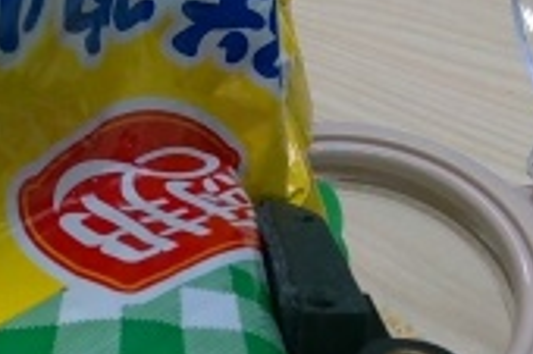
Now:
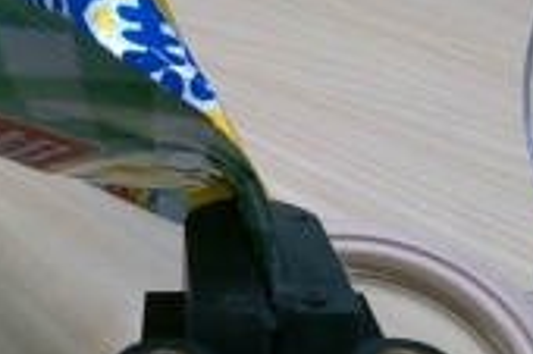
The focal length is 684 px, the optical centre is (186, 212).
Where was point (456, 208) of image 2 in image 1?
[457, 128]
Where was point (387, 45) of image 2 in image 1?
out of view
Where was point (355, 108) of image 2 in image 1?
[353, 33]
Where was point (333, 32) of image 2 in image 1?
out of view
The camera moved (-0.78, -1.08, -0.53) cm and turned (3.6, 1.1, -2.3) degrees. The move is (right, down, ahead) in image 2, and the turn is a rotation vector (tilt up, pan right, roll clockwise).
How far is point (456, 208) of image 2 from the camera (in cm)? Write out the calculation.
In image 1: (457, 128)
Lens distortion: small
Without the rotation = (457, 128) rotated by (-3.6, -1.1, 2.3) degrees = (443, 182)
Disparity in y = 182 - 208 = -26 px
Pixels from centre = 182 - 212 = -30 px
Depth = (focal length * move down - pixels from centre * move ahead) / disparity = (684 * (-1.08) - (-30) * (-0.53)) / (-26) = (-738.72 - 15.9) / (-26) = -754.62 / (-26) = 29.0 cm
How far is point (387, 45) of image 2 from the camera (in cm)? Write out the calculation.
In image 1: out of view, so can't triangulate
Depth ≈ 39.9 cm
